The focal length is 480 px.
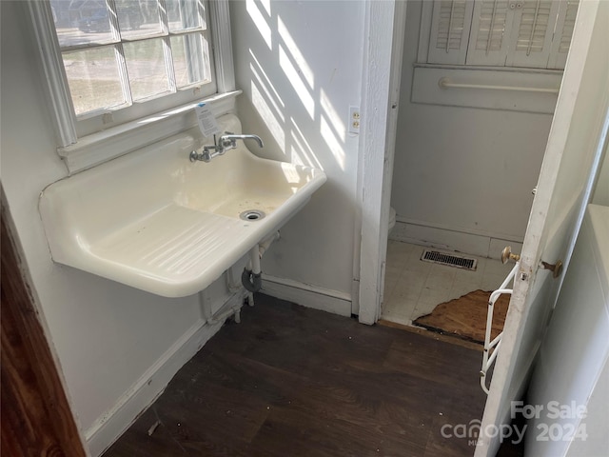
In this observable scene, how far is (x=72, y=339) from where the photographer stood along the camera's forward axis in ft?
4.84

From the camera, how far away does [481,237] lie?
283 cm

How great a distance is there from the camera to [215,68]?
1.98m

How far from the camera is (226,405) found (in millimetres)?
1849

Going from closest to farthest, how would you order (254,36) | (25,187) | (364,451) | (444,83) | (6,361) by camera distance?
(6,361) → (25,187) → (364,451) → (254,36) → (444,83)

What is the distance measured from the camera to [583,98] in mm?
979

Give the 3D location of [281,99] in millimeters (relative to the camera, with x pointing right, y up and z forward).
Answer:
(-99, 549, 2033)

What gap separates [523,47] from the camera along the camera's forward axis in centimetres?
234

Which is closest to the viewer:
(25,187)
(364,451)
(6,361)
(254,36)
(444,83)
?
(6,361)

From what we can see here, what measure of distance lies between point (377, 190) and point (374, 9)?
0.69 m

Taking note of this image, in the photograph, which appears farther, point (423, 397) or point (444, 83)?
point (444, 83)

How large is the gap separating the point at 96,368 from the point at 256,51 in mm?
1365

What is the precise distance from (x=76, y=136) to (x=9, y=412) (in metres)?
1.01

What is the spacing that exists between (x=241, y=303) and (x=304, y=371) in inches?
21.2

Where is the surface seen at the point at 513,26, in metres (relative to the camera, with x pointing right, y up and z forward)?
(1.02, 0.99, 2.33)

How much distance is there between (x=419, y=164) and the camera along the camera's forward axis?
2.81 m

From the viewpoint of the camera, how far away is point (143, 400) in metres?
1.82

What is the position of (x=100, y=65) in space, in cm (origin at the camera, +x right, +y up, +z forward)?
(-63, 50, 147)

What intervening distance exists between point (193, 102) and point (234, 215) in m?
0.47

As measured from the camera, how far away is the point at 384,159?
1.95 meters

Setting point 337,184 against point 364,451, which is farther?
point 337,184

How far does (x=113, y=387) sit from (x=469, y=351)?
1.46 meters

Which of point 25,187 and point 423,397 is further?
point 423,397
